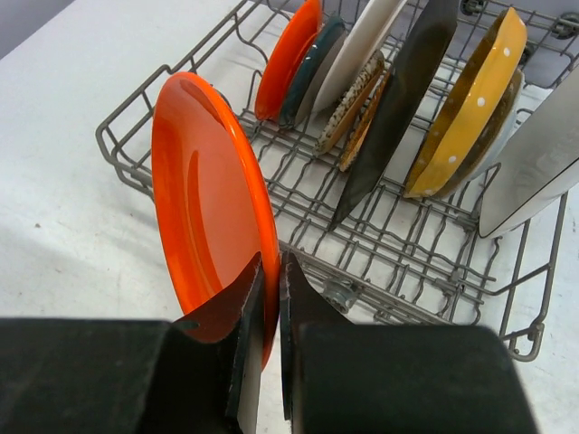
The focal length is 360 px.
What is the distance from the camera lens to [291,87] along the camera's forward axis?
1.221 feet

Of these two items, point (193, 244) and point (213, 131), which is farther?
point (193, 244)

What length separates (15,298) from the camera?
1.197 ft

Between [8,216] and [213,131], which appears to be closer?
[213,131]

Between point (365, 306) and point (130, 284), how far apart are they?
0.248m

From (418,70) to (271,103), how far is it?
0.191 metres

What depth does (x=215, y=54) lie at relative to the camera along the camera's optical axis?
1.779 ft

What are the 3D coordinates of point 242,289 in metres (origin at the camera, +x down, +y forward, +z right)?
(0.019, 0.101, -0.014)

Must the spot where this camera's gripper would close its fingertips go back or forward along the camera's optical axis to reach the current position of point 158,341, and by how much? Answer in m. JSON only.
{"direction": "back", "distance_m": 0.110}

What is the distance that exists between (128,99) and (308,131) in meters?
0.219

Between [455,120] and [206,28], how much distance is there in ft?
1.505

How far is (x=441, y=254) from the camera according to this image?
0.380 m

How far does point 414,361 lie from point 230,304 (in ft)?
0.208

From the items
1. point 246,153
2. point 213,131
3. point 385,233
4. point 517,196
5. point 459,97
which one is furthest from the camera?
point 459,97

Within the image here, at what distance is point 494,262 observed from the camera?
15.23 inches

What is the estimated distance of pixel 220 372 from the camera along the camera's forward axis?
2.49 inches

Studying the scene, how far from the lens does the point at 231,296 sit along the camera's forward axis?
0.095 meters

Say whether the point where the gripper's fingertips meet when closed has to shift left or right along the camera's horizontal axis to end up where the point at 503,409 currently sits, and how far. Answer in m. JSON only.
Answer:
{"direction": "right", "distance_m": 0.024}

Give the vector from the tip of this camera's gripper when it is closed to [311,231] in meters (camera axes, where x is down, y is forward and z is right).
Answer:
(-0.007, 0.252, 0.031)

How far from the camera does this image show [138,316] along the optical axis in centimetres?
35.8

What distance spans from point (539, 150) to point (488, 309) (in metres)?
0.166

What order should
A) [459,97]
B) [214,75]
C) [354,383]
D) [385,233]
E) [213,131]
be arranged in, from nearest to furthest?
[354,383] < [213,131] < [385,233] < [459,97] < [214,75]

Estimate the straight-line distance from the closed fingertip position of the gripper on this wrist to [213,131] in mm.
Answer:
81

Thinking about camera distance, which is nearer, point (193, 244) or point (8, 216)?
point (193, 244)

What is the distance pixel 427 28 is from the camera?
245 mm

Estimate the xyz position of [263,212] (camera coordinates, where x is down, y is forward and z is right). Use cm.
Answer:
(-0.3, 12.5, -0.9)

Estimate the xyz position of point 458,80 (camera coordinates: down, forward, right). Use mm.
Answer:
(-172, 428, 205)
